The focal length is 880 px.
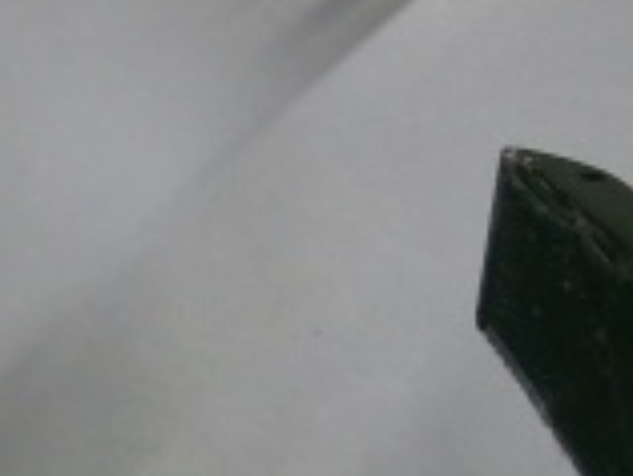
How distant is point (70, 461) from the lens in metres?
0.130

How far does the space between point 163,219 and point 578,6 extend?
109 mm

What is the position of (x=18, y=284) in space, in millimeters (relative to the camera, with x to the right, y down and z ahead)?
(-49, 8, 139)

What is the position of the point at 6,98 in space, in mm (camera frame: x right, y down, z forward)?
(-56, -25, 152)

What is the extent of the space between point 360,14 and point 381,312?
65mm

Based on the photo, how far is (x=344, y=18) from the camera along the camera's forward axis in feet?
0.598

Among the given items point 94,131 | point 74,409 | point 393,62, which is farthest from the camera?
point 393,62

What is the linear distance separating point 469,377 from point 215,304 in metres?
0.045

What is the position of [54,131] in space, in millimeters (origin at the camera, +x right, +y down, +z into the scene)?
(-47, -19, 152)

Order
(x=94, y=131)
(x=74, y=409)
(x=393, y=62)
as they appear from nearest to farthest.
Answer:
(x=74, y=409), (x=94, y=131), (x=393, y=62)

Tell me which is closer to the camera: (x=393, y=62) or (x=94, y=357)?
(x=94, y=357)

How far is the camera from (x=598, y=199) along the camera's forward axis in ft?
0.321

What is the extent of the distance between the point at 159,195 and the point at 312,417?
46 millimetres

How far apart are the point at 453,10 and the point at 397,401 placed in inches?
3.45

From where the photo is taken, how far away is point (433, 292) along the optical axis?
161 mm

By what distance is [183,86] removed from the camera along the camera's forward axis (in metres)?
0.164

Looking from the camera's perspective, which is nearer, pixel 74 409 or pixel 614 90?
pixel 74 409

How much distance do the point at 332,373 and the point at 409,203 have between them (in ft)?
0.123

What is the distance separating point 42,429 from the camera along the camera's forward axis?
130 millimetres

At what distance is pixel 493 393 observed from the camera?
6.15 inches

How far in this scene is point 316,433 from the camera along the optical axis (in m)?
0.143

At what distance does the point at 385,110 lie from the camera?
0.175 m

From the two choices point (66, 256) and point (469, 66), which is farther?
point (469, 66)
